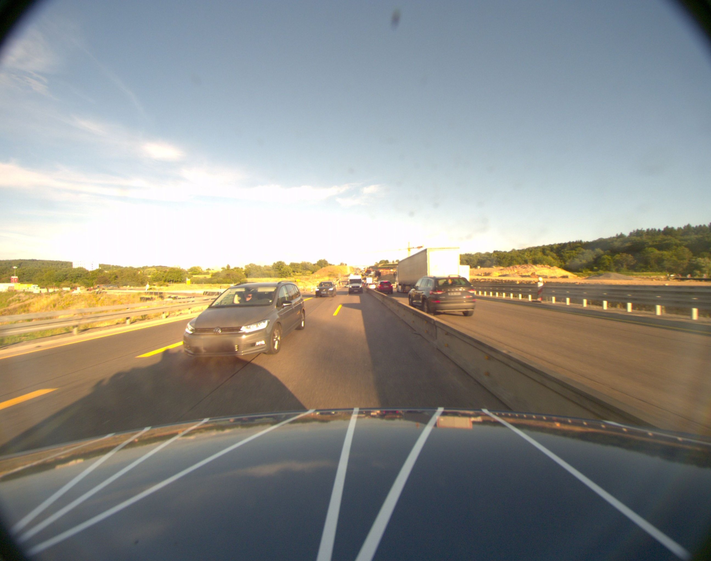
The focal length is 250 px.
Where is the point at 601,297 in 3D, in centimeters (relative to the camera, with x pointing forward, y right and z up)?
(1119, 1098, -63)

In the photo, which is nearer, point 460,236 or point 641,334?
point 641,334

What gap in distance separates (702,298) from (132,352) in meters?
17.0

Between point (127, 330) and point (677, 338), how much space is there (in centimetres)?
1738

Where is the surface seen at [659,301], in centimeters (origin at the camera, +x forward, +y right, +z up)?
(894, 1085, -65)

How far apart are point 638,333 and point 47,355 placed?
15931mm

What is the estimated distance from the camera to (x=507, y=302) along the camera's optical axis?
1612 cm

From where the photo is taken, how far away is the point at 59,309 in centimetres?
5837

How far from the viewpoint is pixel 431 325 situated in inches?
232

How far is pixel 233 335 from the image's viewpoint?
4.70 meters

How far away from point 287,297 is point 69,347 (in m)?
6.95

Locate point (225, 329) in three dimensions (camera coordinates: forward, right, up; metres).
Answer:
(4.85, -2.57, -0.90)

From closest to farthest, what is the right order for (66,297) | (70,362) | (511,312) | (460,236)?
(70,362), (511,312), (460,236), (66,297)

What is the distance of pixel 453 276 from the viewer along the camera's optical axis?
59.7 feet

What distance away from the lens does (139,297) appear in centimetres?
5433

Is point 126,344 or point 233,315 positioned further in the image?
point 126,344

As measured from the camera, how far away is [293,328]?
695 centimetres

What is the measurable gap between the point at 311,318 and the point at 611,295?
13082 millimetres

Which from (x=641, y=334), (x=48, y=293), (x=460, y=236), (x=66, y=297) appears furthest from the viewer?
(x=48, y=293)

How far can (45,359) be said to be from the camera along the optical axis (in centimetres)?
633

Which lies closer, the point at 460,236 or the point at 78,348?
the point at 78,348

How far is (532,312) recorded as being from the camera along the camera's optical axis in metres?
11.3

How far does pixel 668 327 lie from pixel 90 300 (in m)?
89.6
